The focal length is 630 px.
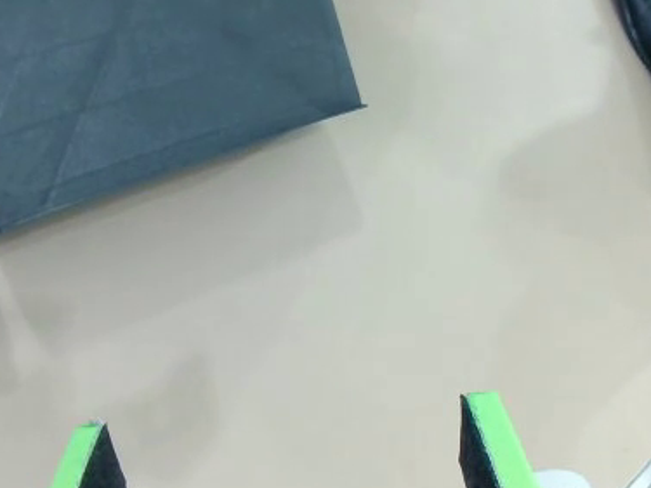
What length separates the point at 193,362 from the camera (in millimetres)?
355

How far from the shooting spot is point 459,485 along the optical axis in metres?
0.416

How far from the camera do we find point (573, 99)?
20.84 inches

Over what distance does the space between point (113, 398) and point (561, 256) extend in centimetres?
35.6

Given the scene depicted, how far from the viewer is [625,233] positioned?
530 mm

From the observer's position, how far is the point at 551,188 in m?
0.497

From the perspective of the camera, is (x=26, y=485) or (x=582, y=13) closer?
(x=26, y=485)

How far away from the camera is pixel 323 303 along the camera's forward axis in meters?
0.396

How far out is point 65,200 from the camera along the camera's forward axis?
281 millimetres

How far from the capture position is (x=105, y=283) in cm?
34.1

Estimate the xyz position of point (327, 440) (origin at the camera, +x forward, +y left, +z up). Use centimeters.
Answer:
(38.1, -0.2, -12.2)

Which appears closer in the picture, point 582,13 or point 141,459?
point 141,459

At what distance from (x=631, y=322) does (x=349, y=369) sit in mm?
285

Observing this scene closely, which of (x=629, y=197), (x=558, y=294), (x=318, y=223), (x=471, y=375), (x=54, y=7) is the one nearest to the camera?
(x=54, y=7)

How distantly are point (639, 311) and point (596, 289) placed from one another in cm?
6.4

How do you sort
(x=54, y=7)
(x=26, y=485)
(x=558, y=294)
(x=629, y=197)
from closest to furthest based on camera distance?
(x=54, y=7), (x=26, y=485), (x=558, y=294), (x=629, y=197)

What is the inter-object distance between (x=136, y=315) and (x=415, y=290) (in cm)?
18.7

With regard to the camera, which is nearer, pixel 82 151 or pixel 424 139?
pixel 82 151

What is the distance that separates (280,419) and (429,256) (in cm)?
15.3

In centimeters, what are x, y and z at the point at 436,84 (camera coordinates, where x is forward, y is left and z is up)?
(46.4, -8.5, 12.1)

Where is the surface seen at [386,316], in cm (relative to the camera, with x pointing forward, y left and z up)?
(41.3, -4.0, -4.8)

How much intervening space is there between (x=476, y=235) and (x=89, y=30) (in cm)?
30.2

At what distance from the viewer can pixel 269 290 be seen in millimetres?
382
